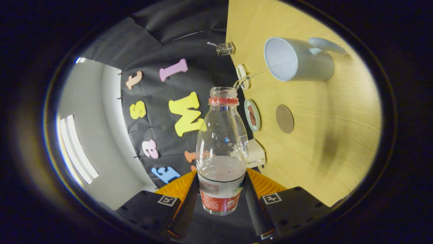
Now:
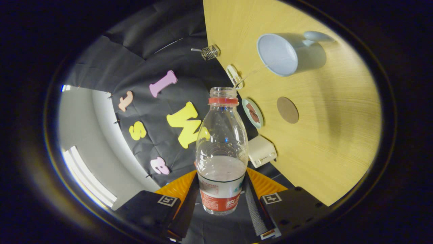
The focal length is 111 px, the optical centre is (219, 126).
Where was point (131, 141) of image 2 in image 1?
[129, 119]
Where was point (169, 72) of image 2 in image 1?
[182, 60]
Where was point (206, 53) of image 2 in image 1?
[221, 48]
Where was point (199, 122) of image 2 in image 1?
[198, 113]
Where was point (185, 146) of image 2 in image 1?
[180, 134]
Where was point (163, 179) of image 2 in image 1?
[150, 163]
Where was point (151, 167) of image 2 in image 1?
[142, 148]
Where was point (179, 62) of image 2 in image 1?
[194, 53]
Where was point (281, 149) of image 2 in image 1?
[271, 157]
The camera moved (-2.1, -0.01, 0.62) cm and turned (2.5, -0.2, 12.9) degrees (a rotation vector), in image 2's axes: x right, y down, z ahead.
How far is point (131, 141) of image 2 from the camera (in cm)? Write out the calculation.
In image 1: (129, 119)
Lens distortion: too large to triangulate
Estimated depth ≈ 102.9 cm
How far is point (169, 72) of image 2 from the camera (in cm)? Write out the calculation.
In image 1: (182, 60)
Lens distortion: too large to triangulate
Estimated depth ≈ 80.0 cm
